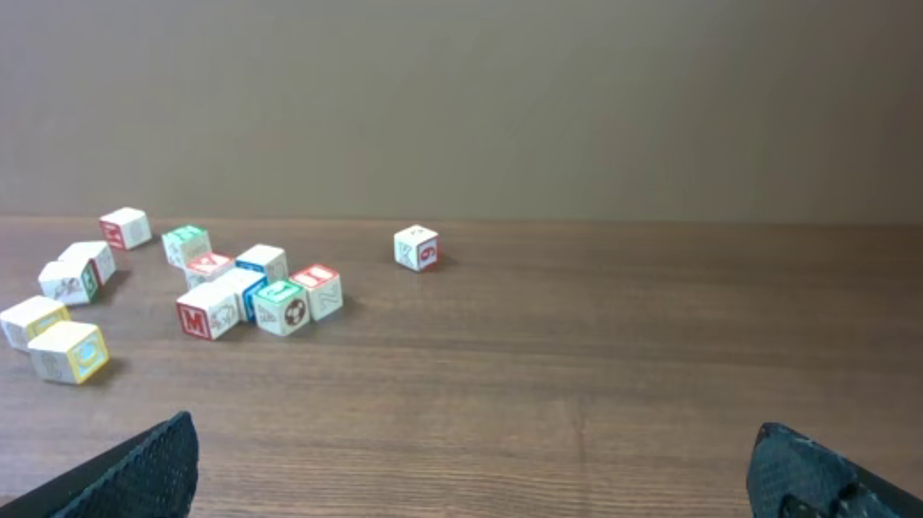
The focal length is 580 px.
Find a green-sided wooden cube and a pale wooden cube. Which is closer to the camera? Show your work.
Green-sided wooden cube: at (280, 297), depth ≈ 42.9 cm
Pale wooden cube: at (68, 350), depth ≈ 37.4 cm
Depths: 37.4 < 42.9
Closer to the camera: pale wooden cube
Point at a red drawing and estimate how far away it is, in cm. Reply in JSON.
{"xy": [193, 319], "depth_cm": 42.8}
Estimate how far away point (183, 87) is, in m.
0.585
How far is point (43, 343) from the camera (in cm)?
37.8
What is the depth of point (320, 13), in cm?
55.3
